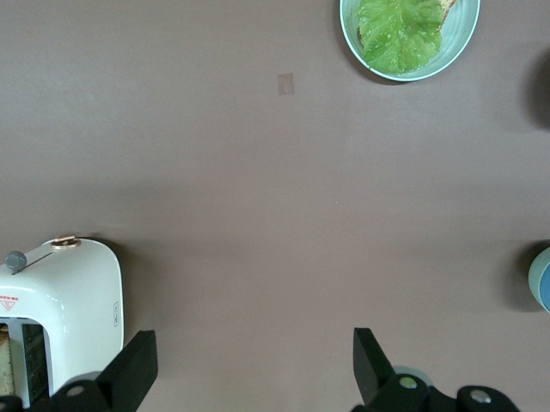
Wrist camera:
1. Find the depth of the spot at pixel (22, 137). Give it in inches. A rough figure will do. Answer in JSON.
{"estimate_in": 20}
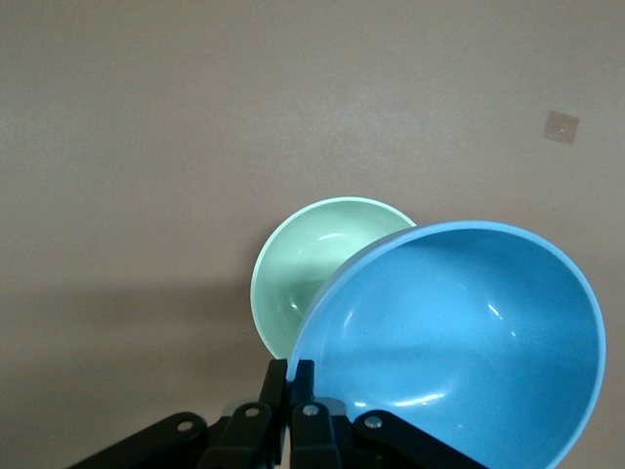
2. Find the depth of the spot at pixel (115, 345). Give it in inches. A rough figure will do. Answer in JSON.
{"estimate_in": 12}
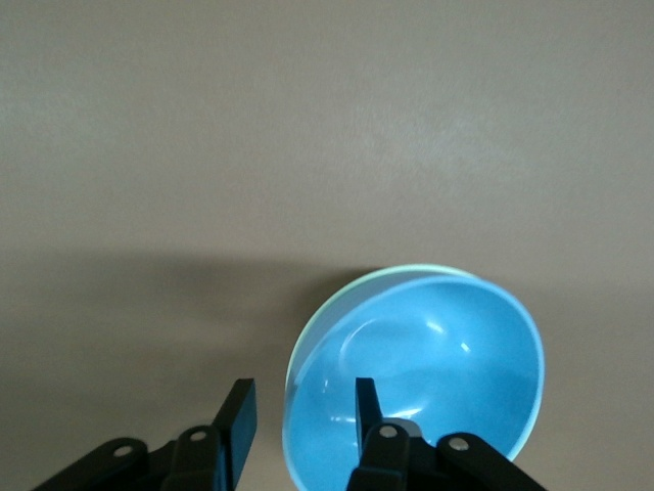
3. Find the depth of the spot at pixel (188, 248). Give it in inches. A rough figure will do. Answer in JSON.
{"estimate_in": 10}
